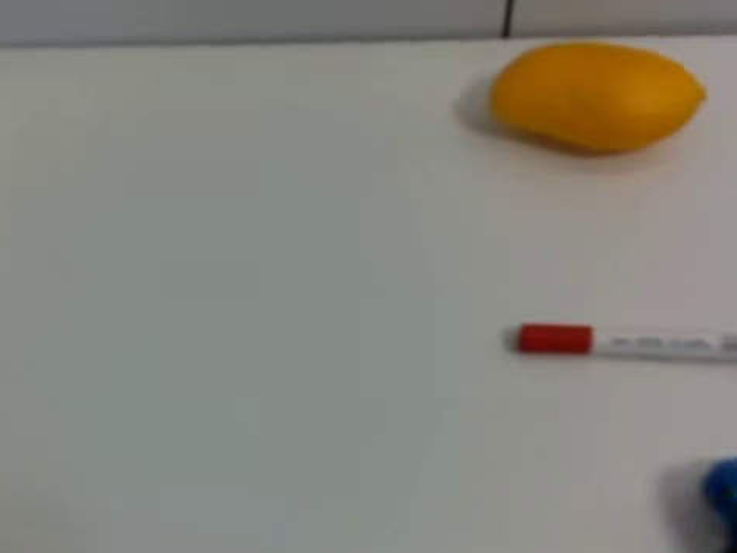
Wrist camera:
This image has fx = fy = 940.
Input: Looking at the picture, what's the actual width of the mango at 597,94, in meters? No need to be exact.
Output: 0.07 meters
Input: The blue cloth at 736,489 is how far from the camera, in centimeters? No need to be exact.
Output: 45 centimeters
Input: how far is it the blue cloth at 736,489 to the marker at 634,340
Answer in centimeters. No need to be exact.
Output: 10 centimeters
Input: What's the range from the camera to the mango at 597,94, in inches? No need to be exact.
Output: 22 inches
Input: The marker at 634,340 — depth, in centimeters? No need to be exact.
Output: 51 centimeters
